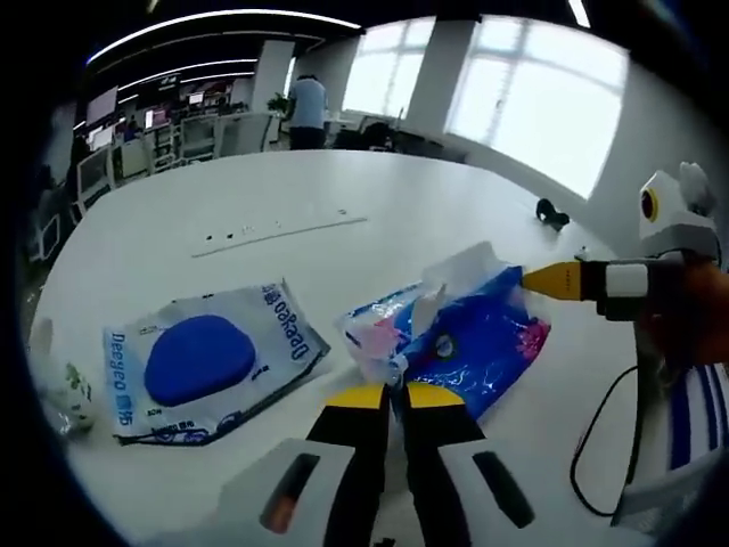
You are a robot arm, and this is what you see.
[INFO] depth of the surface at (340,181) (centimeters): 54.1
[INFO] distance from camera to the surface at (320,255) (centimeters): 30.0
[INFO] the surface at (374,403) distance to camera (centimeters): 8.8
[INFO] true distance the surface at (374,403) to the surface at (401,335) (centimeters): 4.8
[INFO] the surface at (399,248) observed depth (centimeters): 35.4
